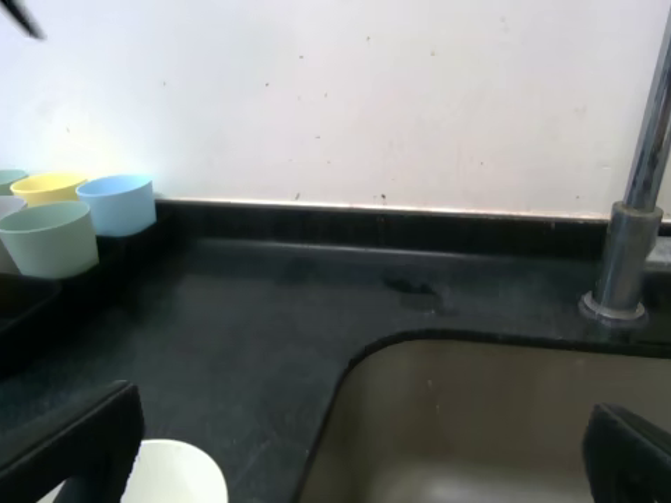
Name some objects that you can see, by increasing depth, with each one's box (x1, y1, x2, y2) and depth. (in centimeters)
1. white cup: [39, 439, 228, 503], 18.6 cm
2. blue cup: [75, 175, 157, 238], 48.2 cm
3. yellow cup: [10, 173, 87, 207], 54.1 cm

